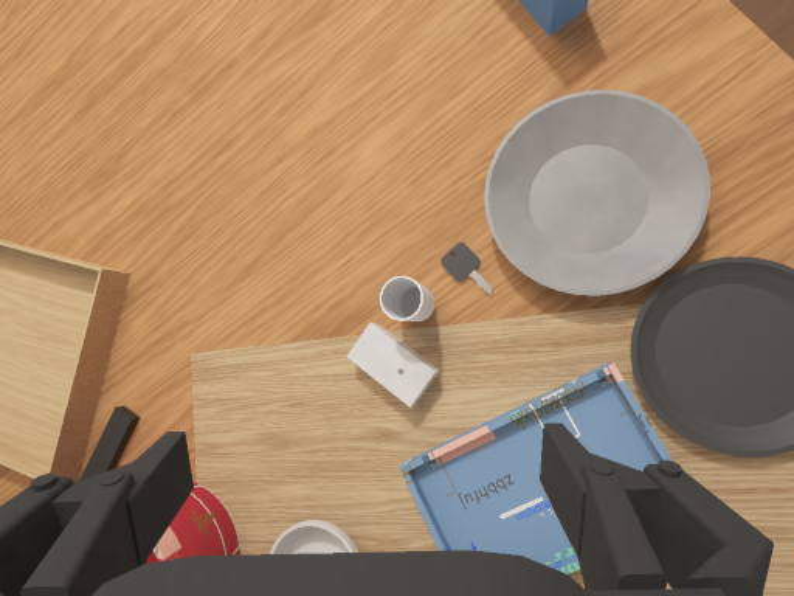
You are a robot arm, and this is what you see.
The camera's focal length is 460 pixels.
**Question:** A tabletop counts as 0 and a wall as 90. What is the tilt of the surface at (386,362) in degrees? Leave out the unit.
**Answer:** 0

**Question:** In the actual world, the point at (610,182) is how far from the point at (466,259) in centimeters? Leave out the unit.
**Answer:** 12.0

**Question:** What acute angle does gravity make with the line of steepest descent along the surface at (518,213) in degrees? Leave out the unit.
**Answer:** 60

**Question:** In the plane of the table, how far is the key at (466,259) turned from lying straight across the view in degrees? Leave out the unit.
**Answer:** 48

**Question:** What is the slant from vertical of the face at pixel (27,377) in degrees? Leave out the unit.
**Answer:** 90

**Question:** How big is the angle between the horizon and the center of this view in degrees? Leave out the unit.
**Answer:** 75

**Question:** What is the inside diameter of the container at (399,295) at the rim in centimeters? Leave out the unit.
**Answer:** 2.9

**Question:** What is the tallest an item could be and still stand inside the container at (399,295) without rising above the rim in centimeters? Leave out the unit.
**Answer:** 5.2

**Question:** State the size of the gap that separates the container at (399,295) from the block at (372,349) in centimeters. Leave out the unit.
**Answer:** 1.8

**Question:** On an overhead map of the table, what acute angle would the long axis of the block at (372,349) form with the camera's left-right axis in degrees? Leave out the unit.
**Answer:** 36

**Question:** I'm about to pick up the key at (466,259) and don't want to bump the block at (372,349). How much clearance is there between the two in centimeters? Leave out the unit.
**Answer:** 6.6

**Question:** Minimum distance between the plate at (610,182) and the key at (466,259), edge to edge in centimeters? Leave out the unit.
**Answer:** 2.5

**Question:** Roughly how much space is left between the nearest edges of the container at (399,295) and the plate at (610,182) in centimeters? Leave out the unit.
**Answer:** 6.2

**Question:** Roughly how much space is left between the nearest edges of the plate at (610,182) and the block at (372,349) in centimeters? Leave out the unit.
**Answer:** 9.7

